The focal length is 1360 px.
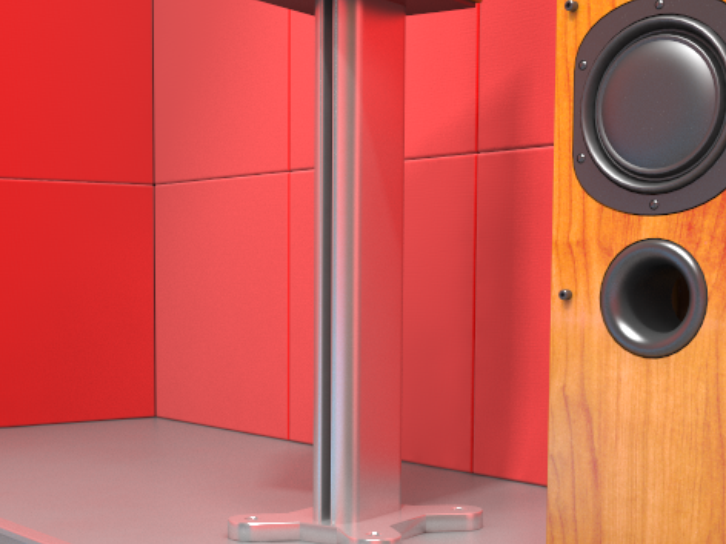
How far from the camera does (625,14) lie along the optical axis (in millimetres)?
1187

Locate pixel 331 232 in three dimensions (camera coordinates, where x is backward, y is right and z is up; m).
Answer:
(-1.61, -0.04, 0.05)

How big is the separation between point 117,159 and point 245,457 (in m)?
0.85

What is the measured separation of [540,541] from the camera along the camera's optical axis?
1.61 m

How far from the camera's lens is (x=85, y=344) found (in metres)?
2.82

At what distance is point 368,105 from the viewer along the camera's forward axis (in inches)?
63.3

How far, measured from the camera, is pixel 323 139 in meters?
1.60

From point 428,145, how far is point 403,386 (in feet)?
1.30

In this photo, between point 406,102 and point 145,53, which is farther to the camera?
point 145,53

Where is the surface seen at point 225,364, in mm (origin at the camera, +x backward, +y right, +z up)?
(-2703, -274, -185)

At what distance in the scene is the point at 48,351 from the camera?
9.08ft

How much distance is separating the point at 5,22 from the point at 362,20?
1339 millimetres

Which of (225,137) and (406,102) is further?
(225,137)

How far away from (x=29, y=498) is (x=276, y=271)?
0.82m

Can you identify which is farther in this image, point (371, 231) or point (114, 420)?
point (114, 420)

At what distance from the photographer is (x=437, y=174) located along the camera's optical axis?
2.21 m

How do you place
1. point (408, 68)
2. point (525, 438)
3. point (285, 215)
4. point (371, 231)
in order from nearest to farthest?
point (371, 231)
point (525, 438)
point (408, 68)
point (285, 215)

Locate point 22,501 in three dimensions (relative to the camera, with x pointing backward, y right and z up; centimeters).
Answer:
(-184, -47, -32)

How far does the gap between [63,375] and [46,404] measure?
0.07 metres

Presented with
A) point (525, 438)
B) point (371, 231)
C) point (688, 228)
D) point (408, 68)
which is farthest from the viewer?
point (408, 68)

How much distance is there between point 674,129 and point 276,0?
64cm

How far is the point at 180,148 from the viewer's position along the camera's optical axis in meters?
2.83

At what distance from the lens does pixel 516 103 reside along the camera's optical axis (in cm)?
207
